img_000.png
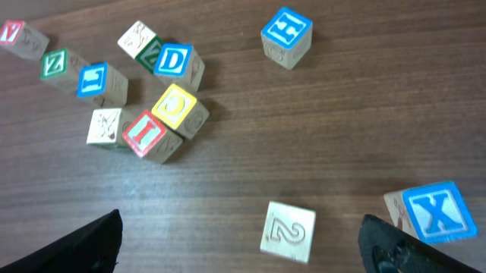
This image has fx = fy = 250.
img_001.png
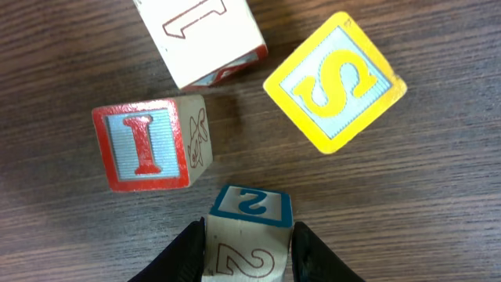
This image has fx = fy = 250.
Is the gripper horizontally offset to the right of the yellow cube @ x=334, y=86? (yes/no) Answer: no
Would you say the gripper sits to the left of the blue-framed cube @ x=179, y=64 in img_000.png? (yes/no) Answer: no
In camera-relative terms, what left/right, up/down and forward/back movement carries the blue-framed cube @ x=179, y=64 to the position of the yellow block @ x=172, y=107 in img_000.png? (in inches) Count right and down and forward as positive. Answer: (-0.1, +1.4, -0.4)
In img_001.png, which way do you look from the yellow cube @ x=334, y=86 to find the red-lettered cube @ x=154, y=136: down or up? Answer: down
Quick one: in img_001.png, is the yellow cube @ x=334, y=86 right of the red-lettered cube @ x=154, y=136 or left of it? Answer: right
